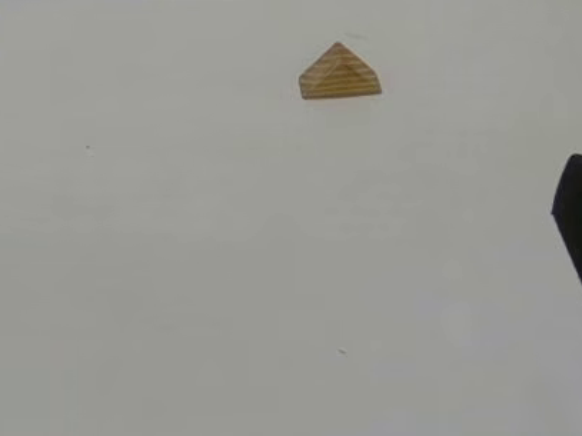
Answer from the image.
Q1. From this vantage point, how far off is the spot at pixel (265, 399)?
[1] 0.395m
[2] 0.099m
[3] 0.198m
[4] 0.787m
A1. [1]

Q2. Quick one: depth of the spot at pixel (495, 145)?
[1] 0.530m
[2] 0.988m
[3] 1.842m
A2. [1]

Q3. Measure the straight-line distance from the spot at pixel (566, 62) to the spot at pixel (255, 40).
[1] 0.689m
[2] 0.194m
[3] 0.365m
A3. [2]

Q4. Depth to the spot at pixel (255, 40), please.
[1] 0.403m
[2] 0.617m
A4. [2]

